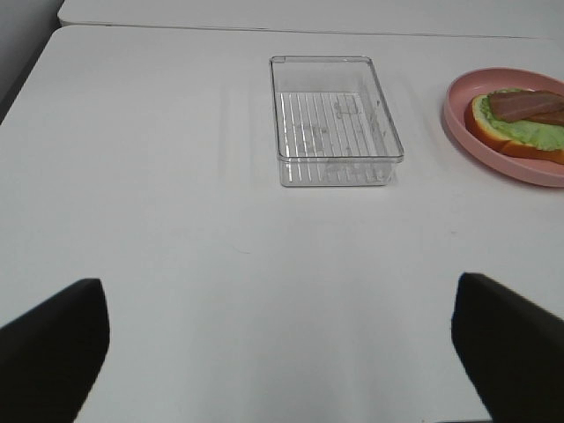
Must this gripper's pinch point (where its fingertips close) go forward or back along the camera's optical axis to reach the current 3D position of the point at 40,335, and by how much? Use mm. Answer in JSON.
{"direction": "back", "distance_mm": 31}

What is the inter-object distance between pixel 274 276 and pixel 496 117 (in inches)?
13.04

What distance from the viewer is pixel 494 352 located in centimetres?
10.2

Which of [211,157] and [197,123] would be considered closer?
[211,157]

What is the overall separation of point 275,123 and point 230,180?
0.335 feet

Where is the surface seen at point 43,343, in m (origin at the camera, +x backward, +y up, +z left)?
(-0.090, -0.031, 0.049)

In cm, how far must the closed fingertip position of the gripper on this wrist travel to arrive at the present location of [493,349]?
5.3

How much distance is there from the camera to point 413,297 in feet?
1.288

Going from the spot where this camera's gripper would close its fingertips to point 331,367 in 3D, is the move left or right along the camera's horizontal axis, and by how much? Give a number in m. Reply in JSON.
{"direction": "right", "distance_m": 0.041}

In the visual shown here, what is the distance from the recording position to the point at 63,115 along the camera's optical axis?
20.75 inches

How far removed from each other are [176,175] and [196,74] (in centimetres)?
19.0

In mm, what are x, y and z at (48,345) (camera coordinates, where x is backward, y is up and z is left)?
(-92, -32, 49)

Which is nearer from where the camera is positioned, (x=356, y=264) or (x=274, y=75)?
(x=356, y=264)

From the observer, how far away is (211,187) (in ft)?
1.527

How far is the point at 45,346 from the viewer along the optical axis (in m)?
0.091

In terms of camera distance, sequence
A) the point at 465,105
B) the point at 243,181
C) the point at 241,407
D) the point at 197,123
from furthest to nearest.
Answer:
the point at 465,105
the point at 197,123
the point at 243,181
the point at 241,407

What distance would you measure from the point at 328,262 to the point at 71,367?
326 millimetres

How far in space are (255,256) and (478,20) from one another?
603 mm

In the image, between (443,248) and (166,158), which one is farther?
(166,158)

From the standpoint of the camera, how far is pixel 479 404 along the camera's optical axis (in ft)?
1.099

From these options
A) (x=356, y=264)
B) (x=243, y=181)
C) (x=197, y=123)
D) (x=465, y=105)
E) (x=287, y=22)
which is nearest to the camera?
(x=356, y=264)

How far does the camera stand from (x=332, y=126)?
0.545 metres

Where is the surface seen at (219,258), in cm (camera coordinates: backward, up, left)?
(-40.8, -6.2, 5.7)

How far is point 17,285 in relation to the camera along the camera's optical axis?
37.8 centimetres

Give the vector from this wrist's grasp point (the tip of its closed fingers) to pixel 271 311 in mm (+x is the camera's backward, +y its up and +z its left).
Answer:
(-254, -71, 7)

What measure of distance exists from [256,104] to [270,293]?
0.271 meters

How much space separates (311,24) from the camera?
70.6cm
